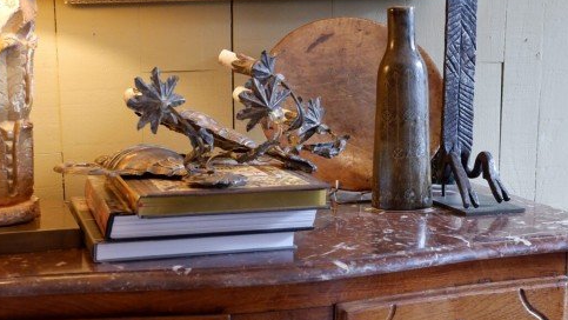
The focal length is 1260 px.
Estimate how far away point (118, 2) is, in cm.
214.3
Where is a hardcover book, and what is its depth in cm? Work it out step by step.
Location: (181, 224)
Opposite edges: (86, 206), (312, 226)
Size in the image = √((312 − 86)² + (226 − 206)²) = 227 px
Physical size ≈ 31.0 cm
Depth = focal length × physical size ÷ size in the image = 1260 × 31.0 ÷ 227 = 172.1 cm
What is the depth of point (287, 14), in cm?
224.3
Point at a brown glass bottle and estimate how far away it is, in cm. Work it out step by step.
Location: (401, 120)
Opposite edges: (400, 5), (401, 210)
Size in the image = √((401 − 400)² + (210 − 5)²) = 205 px
Physical size ≈ 31.9 cm
Depth = focal length × physical size ÷ size in the image = 1260 × 31.9 ÷ 205 = 196.1 cm
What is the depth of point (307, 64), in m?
2.189
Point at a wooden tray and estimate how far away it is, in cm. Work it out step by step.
Location: (347, 88)
Opposite edges: (316, 19), (369, 188)
Size in the image = √((369 − 316)² + (188 − 19)²) = 177 px
Physical size ≈ 31.0 cm
Depth = focal length × physical size ÷ size in the image = 1260 × 31.0 ÷ 177 = 220.7 cm
